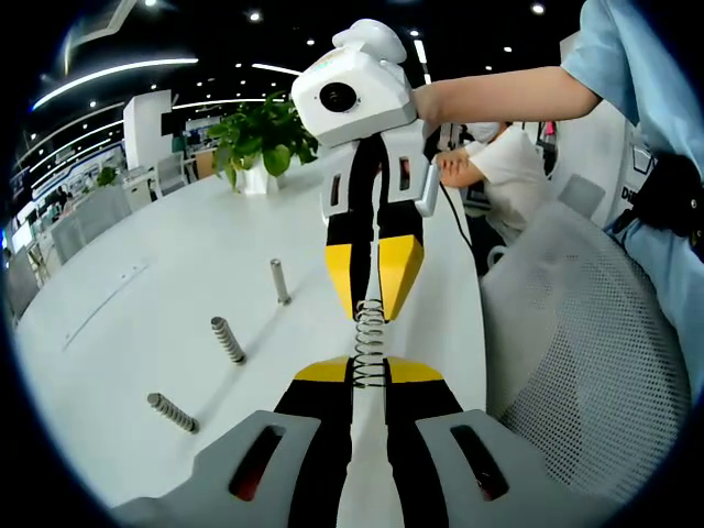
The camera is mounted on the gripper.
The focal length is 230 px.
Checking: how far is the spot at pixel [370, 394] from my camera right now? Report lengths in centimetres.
17.5 centimeters
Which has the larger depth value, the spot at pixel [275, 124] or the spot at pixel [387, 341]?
the spot at pixel [275, 124]
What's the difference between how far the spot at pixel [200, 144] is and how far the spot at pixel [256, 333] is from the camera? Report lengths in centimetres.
402.9 centimeters
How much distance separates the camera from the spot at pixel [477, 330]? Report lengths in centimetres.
23.1 centimeters
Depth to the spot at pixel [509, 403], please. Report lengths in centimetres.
16.0 centimeters
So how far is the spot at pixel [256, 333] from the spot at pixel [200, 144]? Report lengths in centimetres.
627.4 centimeters
